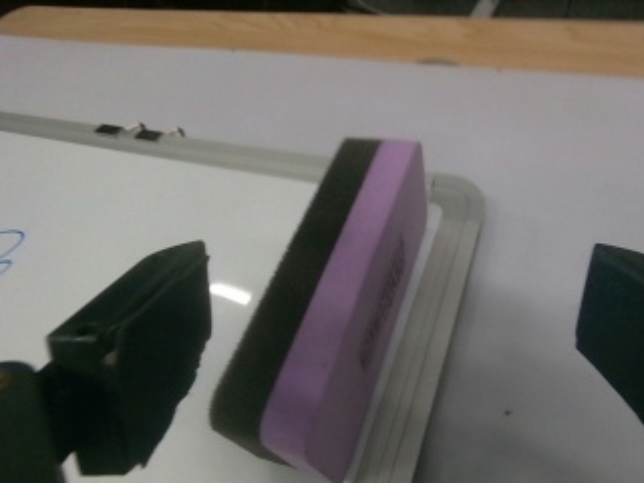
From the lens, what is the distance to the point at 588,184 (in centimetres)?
19.4

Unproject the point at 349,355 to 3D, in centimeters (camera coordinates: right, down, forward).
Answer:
(0.8, 3.1, 12.0)

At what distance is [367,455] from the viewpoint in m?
0.140

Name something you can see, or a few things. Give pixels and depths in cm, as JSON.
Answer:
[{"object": "eraser", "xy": [351, 310], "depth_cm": 11.9}]

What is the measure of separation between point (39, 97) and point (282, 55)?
19.9 cm

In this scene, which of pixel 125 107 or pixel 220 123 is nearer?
pixel 220 123

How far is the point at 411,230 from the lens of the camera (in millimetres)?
164

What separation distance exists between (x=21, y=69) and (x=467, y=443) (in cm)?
46.1

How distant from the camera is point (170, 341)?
0.247ft

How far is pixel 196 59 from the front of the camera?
13.54 inches

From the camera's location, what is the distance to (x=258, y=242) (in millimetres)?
205

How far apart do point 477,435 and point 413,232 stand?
7.5 cm

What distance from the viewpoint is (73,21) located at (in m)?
0.482

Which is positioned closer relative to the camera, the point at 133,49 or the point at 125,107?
the point at 125,107

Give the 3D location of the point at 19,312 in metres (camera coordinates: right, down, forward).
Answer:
(-0.140, 0.033, 0.211)

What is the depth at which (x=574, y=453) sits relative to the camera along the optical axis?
0.134m

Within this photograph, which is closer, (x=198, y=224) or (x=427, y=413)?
(x=427, y=413)

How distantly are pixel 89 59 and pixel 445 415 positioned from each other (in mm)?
399
